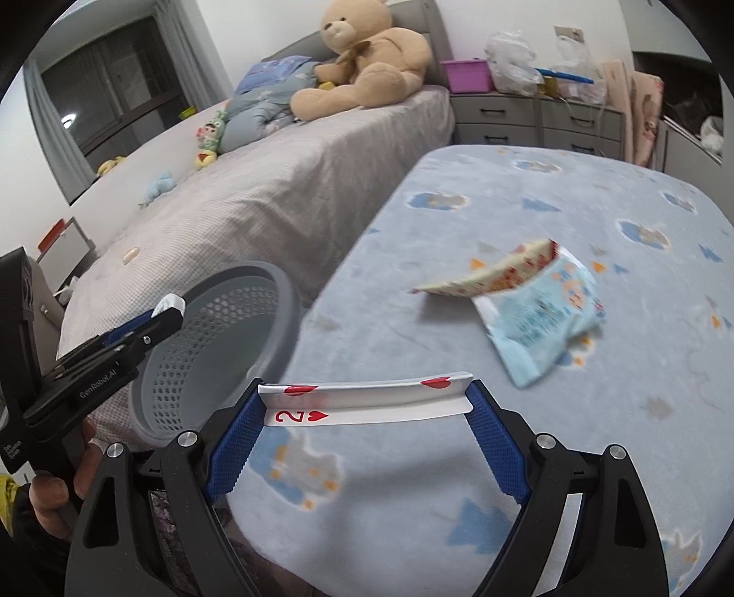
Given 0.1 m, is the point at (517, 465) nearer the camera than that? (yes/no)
yes
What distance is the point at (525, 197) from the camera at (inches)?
12.4 in
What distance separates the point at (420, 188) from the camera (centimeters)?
39.6 cm
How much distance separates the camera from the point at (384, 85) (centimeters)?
77.2 cm
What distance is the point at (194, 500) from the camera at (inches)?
1.7 in
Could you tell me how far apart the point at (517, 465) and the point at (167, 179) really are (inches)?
74.5 in
